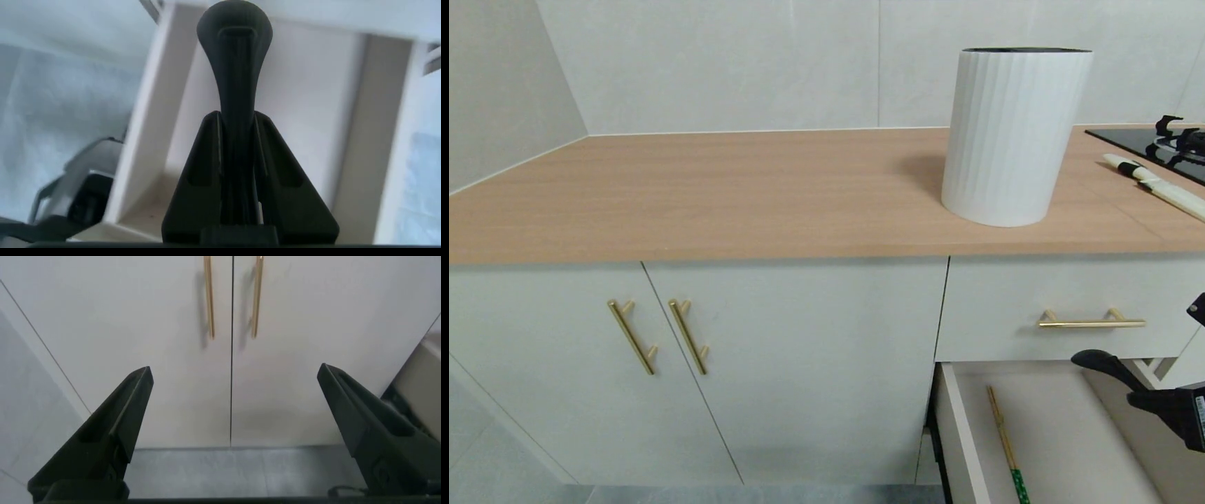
Depth to the spot at [254, 474], please. Roughly is fine. Answer in a sentence.
The spot at [254, 474] sits about 827 millimeters away.

Is distance camera to the cupboard doors at [158, 338] smaller than 300 millimeters? Yes or no?
No

Roughly how much farther back than the spot at [421, 409] is the spot at [232, 486]? Roughly is fine. Tell me briefly.
Roughly 297 millimeters.

does the spot at [9, 427] exceed 200 millimeters in distance from the camera
Yes or no?
Yes

The spot at [71, 331] is how far from the camera? Roughly is fine. Tell me briefly.
436 millimeters.

